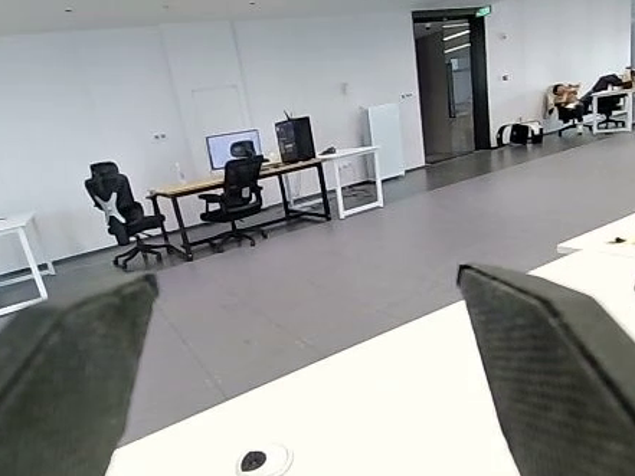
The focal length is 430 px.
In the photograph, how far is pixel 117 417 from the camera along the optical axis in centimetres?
7.5

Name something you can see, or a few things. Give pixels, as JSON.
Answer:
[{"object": "green sign", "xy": [485, 10]}]

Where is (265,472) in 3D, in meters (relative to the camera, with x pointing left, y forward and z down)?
(0.049, 0.399, 0.223)

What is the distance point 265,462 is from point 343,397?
0.121m

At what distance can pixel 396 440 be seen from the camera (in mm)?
429

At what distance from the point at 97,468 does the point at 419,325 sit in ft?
1.960

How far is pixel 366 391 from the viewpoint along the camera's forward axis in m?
0.504

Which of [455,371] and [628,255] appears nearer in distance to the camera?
[455,371]

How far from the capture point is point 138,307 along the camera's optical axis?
87 millimetres

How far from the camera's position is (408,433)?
0.437m

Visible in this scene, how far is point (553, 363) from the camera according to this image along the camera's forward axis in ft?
0.223

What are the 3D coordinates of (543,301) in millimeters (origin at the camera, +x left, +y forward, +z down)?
(-35, 72, 10)

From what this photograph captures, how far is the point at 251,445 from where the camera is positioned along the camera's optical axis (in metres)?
0.436

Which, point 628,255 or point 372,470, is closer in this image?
point 372,470

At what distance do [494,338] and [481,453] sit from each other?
0.385 metres

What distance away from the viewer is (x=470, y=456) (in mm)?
404
